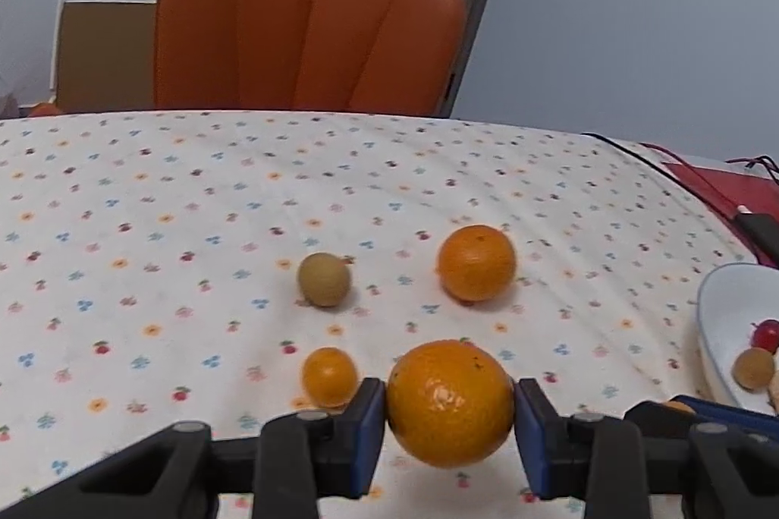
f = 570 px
0.07 meters of clearance, enough for the tan round fruit @ <322, 276>? (yes/no)
Yes
How much jaw opening does the small orange @ <479, 256> require, in metres? Leave out the unit.
0.043
Depth to the large orange @ <449, 393>, please. I need it in metres. Leave out the unit.
0.139
